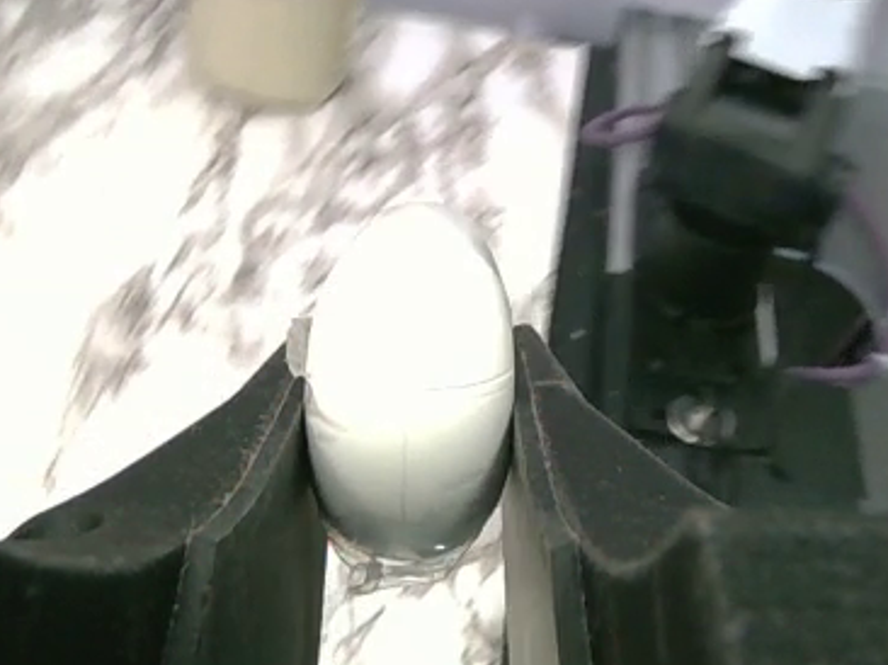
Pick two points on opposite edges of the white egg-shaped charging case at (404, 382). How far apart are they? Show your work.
True size ≈ 2.2 cm
Endpoints: (309, 382), (513, 382)
Size in pixels = 513 - 309 = 204 px
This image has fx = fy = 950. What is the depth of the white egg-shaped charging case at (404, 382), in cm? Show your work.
Distance = focal length × true size / size in pixels = 950 × 2.2 / 204 = 10.2 cm
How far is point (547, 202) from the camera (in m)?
0.567
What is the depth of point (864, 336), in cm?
51.7
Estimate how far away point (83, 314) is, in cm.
46.3
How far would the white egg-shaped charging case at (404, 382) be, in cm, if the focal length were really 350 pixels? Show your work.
Distance = focal length × true size / size in pixels = 350 × 2.2 / 204 = 3.8 cm
